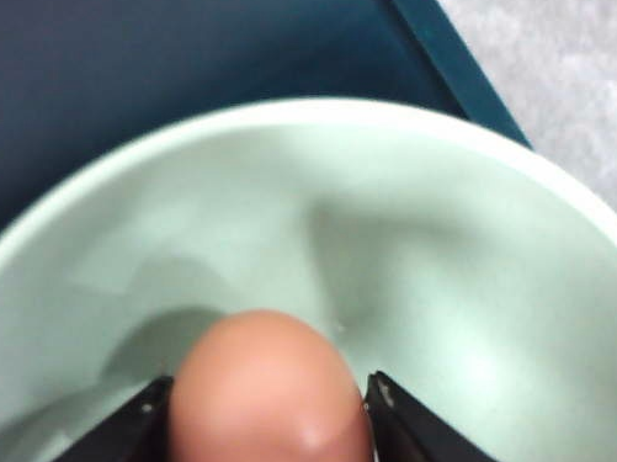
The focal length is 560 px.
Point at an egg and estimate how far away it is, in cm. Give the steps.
Position in the image: (272, 461)
Opposite edges: (169, 431), (370, 431)
Span in pixels = 370 - 169 = 201 px
True span: about 3.9 cm
Distance from the camera = focal length * true span / span in pixels = 560 * 3.9 / 201 = 10.9 cm
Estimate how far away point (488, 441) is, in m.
0.12
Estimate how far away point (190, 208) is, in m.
0.11
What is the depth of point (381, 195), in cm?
11.0
